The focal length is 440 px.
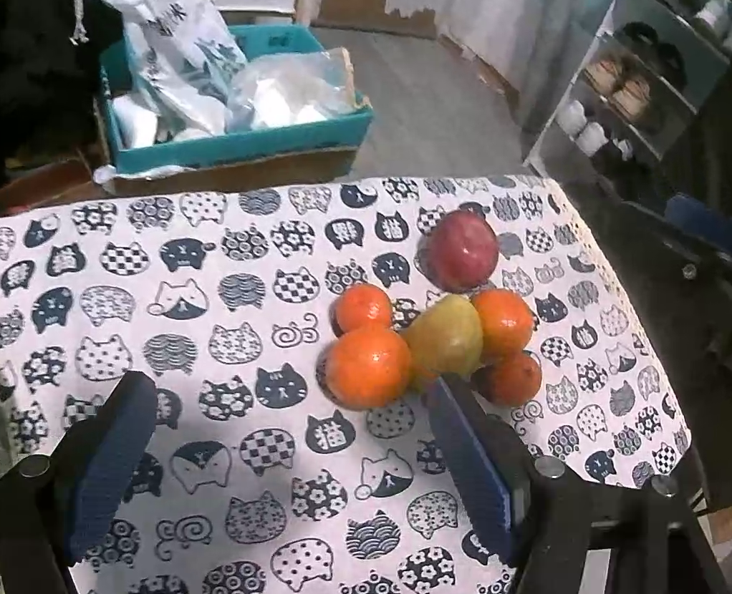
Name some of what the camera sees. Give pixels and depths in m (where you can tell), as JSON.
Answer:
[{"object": "cat-print tablecloth", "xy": [221, 321], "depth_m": 0.335}, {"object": "yellow-green pear", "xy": [445, 337], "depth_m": 0.334}, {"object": "shoe rack", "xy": [672, 49]}, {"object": "dark red apple", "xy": [461, 250], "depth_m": 0.395}, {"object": "teal crate", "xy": [238, 142], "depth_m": 0.483}]

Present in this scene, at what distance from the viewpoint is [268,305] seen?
1.180ft

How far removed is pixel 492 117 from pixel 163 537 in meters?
1.564

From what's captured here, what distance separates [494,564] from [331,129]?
523mm

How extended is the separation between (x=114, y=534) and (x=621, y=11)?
4.577 feet

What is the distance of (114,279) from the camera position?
305 millimetres

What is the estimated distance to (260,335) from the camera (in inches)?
13.54

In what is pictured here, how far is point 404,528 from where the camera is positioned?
0.290m

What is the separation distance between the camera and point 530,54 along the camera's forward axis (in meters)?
1.323

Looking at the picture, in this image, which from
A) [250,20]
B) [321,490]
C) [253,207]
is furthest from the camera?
[250,20]

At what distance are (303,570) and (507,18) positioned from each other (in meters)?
1.869

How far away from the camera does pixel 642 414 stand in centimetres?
41.0

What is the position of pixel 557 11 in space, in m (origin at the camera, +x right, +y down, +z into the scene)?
(0.703, -0.932, 1.163)

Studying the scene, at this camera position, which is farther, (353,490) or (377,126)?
(377,126)

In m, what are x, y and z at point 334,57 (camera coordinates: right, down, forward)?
(-0.031, -0.300, 0.495)

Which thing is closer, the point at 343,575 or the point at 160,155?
the point at 343,575

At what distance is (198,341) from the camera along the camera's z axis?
0.317 metres

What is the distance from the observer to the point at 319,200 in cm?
41.6
